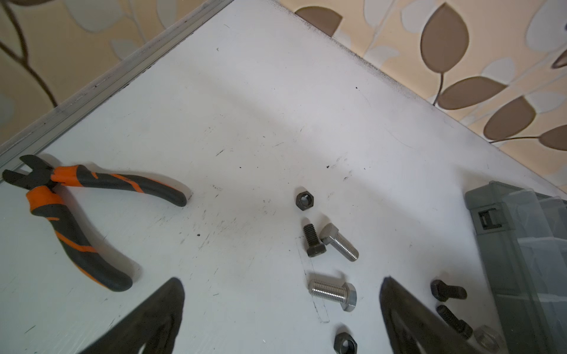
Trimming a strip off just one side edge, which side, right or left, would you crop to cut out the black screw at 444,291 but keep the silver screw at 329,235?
right

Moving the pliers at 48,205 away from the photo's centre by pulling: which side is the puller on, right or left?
left

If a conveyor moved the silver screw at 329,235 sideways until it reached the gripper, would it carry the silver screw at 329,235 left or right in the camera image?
left

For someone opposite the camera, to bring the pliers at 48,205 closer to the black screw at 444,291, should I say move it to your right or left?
left

